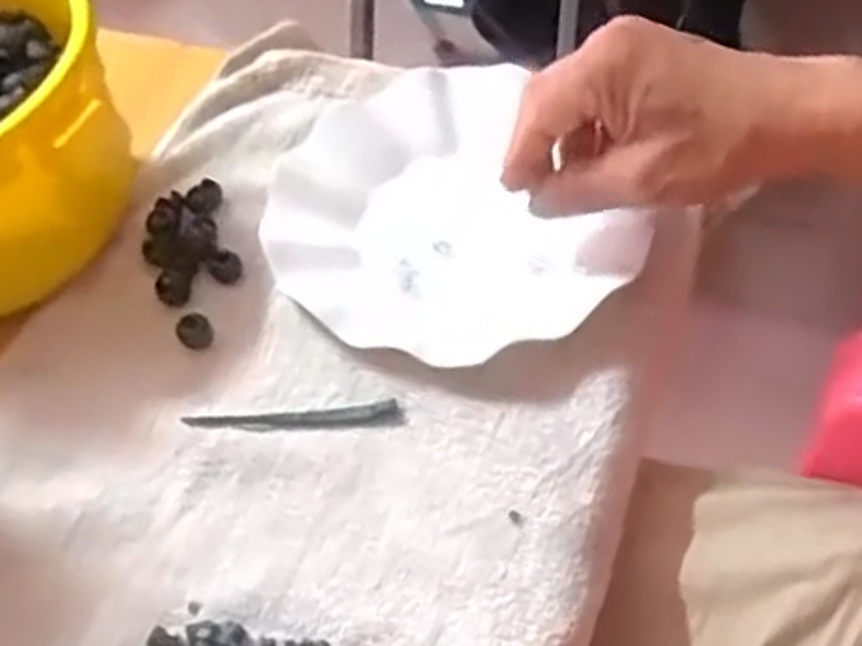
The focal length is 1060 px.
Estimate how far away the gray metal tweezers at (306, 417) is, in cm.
46.1
